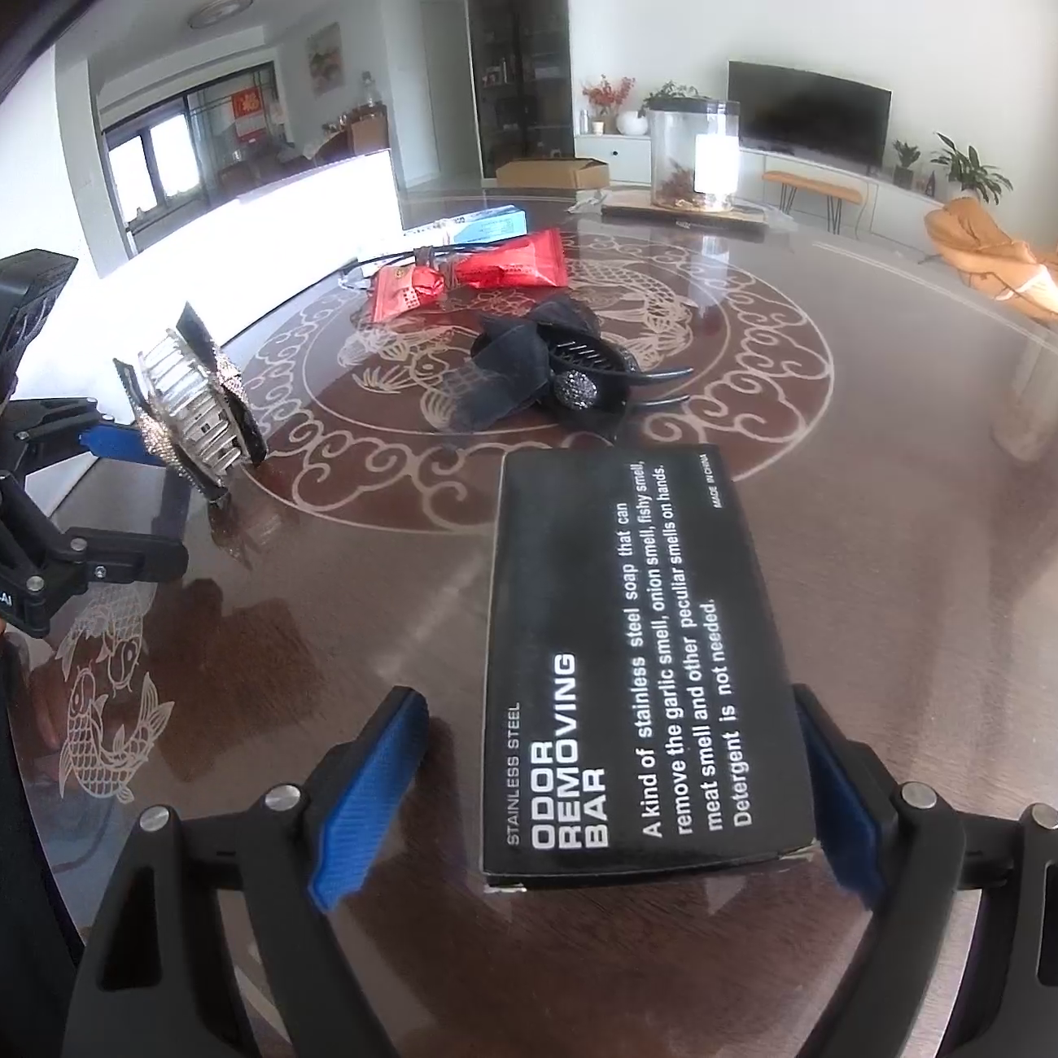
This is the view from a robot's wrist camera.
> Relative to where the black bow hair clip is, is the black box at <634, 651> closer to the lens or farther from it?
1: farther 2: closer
2: closer
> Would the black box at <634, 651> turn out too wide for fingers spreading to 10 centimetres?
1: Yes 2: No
2: No
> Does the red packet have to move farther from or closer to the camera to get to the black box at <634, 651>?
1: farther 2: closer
2: closer
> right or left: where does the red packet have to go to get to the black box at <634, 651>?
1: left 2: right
2: right
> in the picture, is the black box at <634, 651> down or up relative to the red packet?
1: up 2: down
2: down
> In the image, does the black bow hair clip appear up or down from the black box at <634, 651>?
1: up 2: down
1: up
